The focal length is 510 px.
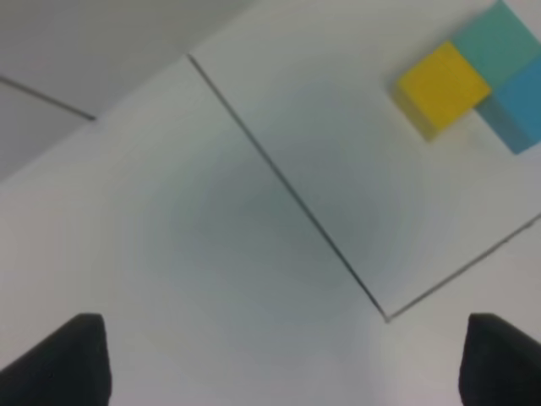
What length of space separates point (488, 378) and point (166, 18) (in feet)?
0.98

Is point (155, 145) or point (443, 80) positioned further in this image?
point (155, 145)

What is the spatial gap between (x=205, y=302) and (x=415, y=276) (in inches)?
5.82

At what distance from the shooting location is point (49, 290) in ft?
1.29

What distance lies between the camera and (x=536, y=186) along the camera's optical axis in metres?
0.35

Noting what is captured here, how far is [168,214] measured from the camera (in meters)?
0.38

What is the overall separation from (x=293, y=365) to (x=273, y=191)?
0.401ft

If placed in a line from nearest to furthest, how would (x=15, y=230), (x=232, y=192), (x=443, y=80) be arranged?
(x=443, y=80), (x=232, y=192), (x=15, y=230)

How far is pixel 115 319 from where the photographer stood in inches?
15.10

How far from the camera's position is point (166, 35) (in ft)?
1.16

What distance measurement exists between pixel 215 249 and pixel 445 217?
0.527 feet

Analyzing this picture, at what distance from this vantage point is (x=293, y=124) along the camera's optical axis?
376 mm

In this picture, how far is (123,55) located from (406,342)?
26.8 cm

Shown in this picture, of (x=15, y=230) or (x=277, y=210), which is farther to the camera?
(x=15, y=230)

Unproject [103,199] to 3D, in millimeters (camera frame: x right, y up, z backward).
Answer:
(-126, 1, -391)

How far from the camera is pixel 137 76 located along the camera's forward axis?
37.6 cm

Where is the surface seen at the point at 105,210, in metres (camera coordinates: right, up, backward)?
(-0.124, -0.008, -0.390)

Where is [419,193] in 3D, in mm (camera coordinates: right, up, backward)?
(103, 5, -353)

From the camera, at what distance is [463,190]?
1.149ft

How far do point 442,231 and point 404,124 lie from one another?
0.258 feet

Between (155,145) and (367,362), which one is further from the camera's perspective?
(155,145)

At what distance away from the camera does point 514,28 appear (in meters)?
0.33

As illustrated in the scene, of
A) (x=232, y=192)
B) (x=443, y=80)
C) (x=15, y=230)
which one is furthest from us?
(x=15, y=230)
